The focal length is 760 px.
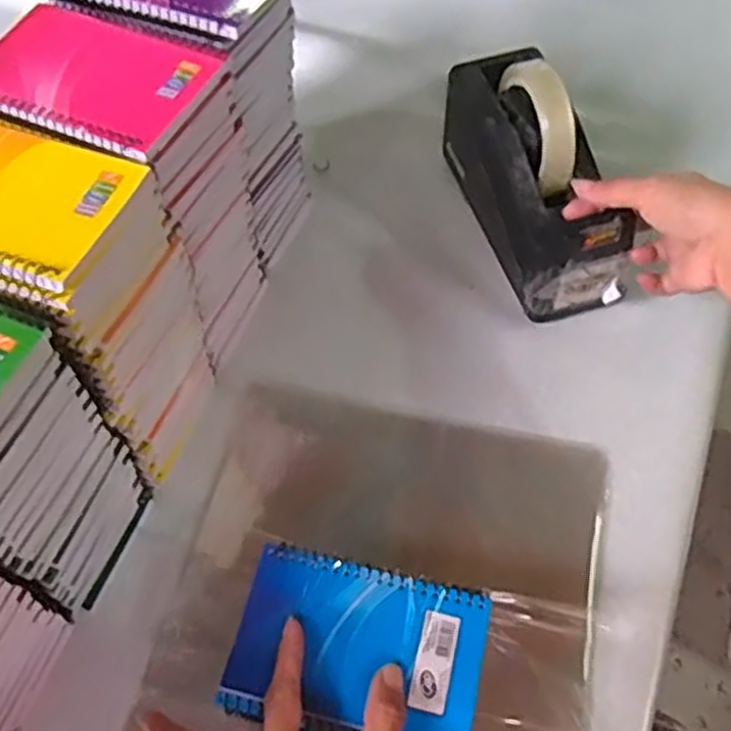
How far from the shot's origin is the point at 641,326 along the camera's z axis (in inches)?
22.09

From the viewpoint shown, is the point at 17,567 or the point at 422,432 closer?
the point at 17,567

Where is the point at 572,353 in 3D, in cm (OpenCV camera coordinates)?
(15.1, -0.8, 56.0)

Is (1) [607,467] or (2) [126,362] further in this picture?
(1) [607,467]

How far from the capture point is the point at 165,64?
42.1 centimetres

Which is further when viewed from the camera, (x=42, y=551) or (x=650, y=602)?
(x=650, y=602)

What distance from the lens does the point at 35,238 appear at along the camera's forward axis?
1.173ft

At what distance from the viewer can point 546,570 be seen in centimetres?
48.1

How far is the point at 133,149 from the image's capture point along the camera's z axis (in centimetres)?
39.3

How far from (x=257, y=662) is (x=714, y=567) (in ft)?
3.393

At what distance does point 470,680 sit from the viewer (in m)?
0.398

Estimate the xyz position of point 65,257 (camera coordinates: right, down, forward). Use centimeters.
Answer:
(-13.8, -4.9, 34.9)

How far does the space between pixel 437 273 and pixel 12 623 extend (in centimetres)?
38.2

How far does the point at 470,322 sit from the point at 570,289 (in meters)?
0.076

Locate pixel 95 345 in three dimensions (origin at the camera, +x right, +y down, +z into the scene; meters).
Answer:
(-0.137, -0.010, 0.385)

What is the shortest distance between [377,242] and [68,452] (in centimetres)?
31.4

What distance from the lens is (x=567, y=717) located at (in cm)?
42.8

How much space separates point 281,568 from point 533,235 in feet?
0.961

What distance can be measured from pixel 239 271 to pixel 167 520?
7.21 inches

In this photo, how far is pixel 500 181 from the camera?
0.566 meters

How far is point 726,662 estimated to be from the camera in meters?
1.187

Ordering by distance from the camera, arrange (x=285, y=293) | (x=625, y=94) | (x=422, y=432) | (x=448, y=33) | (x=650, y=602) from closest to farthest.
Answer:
1. (x=650, y=602)
2. (x=422, y=432)
3. (x=285, y=293)
4. (x=625, y=94)
5. (x=448, y=33)

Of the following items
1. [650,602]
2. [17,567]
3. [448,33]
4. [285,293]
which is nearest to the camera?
[17,567]
